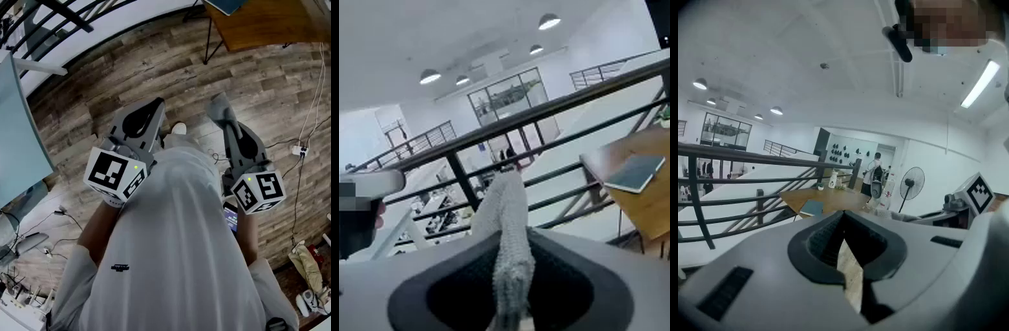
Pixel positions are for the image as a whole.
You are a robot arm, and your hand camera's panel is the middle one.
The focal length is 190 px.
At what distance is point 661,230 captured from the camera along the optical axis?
0.38 metres

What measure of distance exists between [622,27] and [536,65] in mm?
3365

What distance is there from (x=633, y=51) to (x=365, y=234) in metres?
4.97

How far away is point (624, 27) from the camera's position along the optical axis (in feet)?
10.19

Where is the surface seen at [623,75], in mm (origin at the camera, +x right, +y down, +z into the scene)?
(658, -478, 888)

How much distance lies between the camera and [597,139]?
100.77 inches

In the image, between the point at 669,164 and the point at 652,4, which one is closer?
the point at 669,164

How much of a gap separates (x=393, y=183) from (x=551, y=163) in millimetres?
2636

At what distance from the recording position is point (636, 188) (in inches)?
20.90

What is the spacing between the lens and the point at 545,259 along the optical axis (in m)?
0.08

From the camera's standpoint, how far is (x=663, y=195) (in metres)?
0.46

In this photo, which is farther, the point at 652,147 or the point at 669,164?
the point at 652,147

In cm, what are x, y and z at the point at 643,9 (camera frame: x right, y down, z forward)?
(279.3, -301.1, 256.1)

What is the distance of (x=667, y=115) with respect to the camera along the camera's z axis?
717mm

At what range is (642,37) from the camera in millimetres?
2833

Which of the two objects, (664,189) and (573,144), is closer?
(664,189)

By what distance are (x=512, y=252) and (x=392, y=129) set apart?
673.7 centimetres
